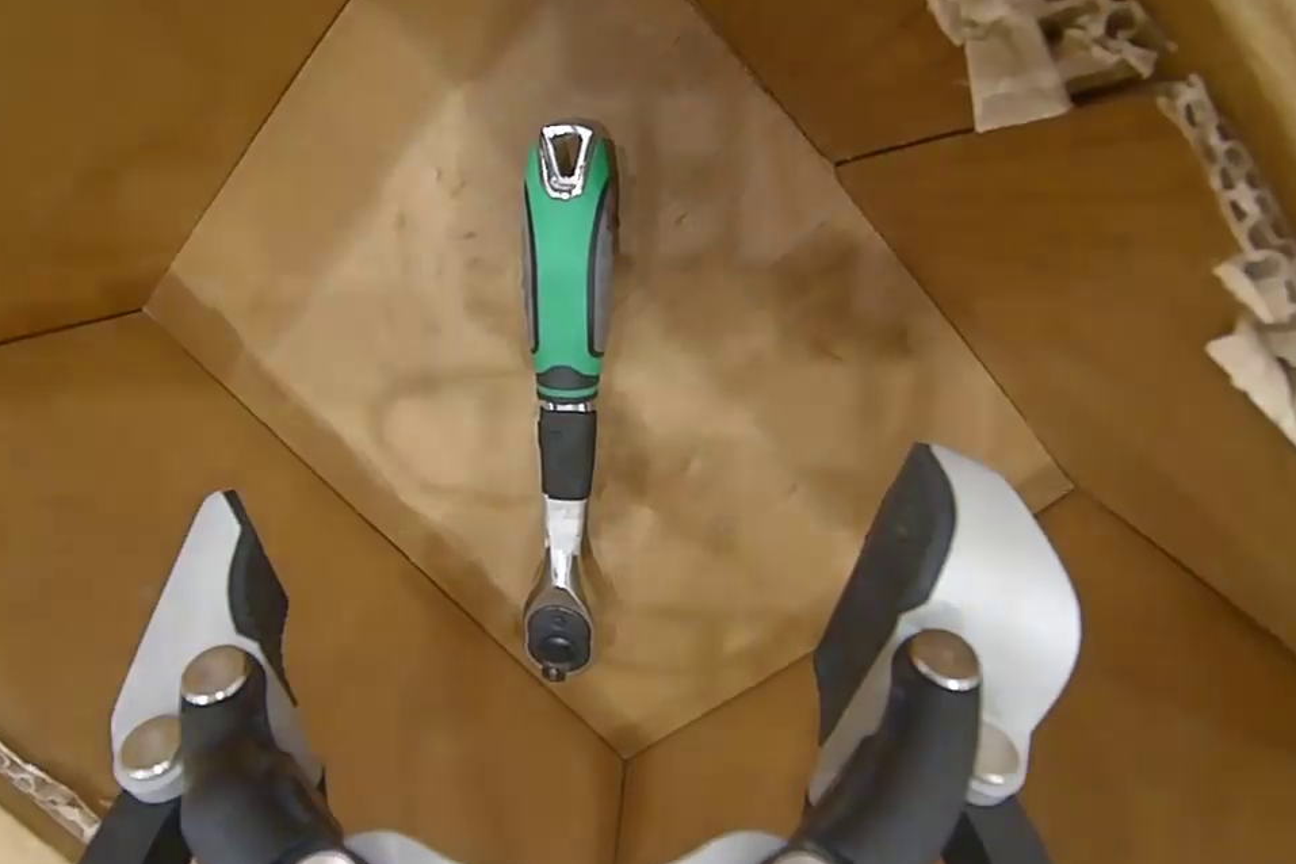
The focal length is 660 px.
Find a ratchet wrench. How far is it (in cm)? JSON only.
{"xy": [568, 294], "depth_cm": 20.7}
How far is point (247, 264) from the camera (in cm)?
24.7
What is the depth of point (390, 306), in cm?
24.6
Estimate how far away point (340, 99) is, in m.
0.219
